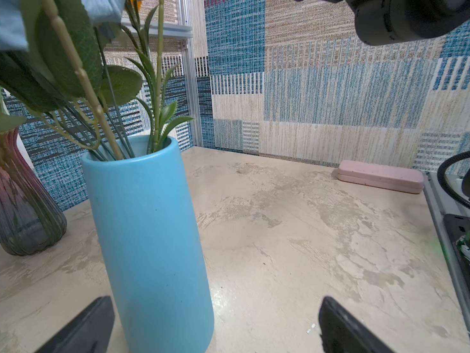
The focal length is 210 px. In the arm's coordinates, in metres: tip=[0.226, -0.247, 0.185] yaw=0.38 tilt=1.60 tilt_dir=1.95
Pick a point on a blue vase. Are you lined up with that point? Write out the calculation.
Blue vase: pixel (137, 189)
Going straight down, the gripper lands: below the picture
Offset right in the picture ≈ -0.047 m
Offset up in the picture ≈ 0.067 m
Picture right, in the arm's axes = (cos(yaw), sin(yaw)) = (cos(0.38), sin(0.38)) = (0.929, 0.371)
Picture up, in the arm's axes = (-sin(yaw), cos(yaw)) = (-0.371, 0.929)
Move = offset right · picture right + offset up · picture up = -0.047 · (0.929, 0.371) + 0.067 · (-0.371, 0.929) = (-0.069, 0.045) m
Target = tip + move = (0.226, -0.247) + (-0.069, 0.045) = (0.157, -0.202) m
Length of the move = √((-0.069)² + 0.045²) = 0.082 m
Lined up (within 0.02 m)? 0.082 ≥ 0.02, so no
